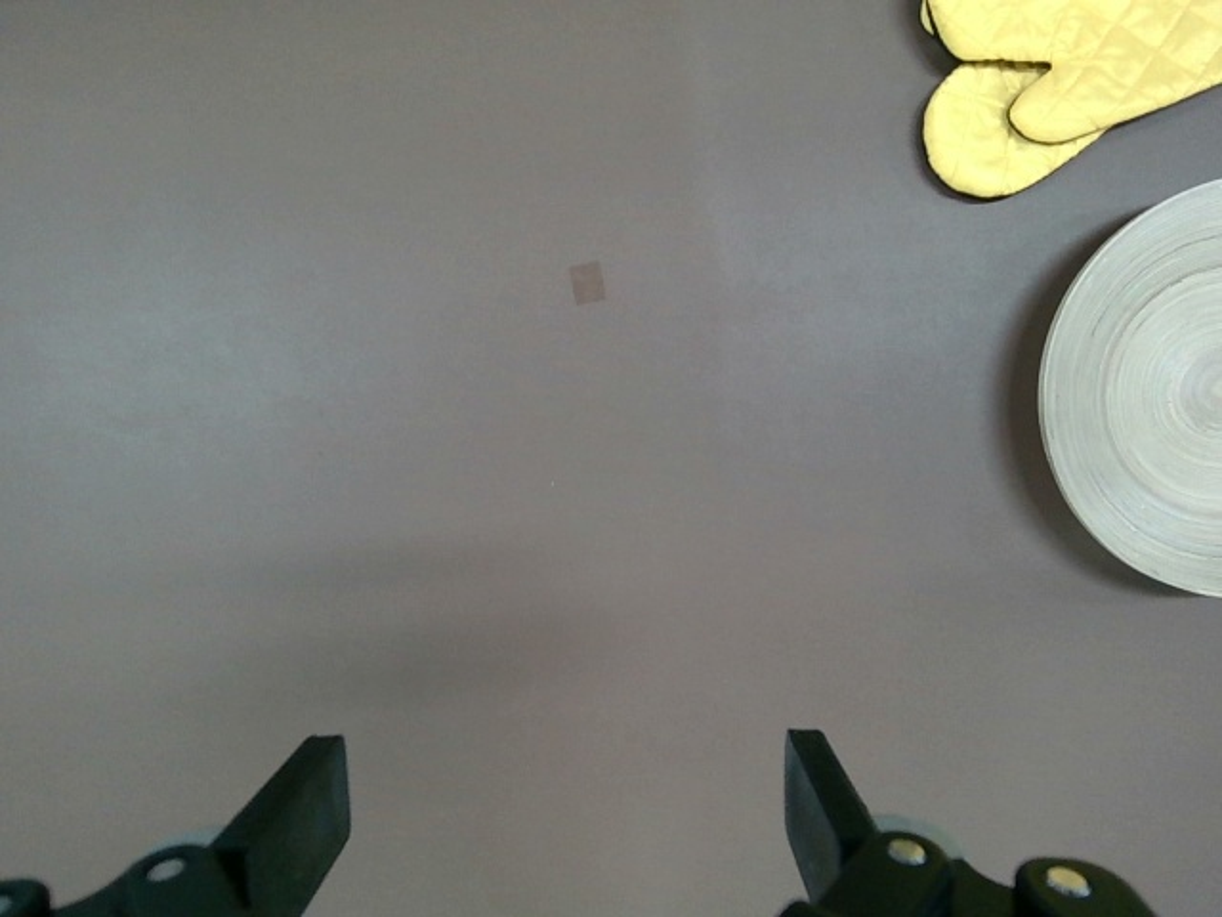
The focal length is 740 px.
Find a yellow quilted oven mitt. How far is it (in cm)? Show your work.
Location: (982, 157)
Edges: (949, 74), (1041, 179)
Span in the image = √((1041 - 949)² + (179 - 74)²) = 140 px
Physical span ≈ 10.2 cm
Distance from the camera = focal length · physical span / span in the image = 740 · 10.2 / 140 = 53.9 cm
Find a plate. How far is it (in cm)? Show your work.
Location: (1131, 371)
Edges: (1130, 222), (1130, 564)
Span in the image = 564 - 222 = 342 px
Physical span ≈ 24.3 cm
Distance from the camera = focal length · physical span / span in the image = 740 · 24.3 / 342 = 52.6 cm
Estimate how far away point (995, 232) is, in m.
0.555
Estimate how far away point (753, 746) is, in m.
0.597
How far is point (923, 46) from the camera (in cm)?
54.6
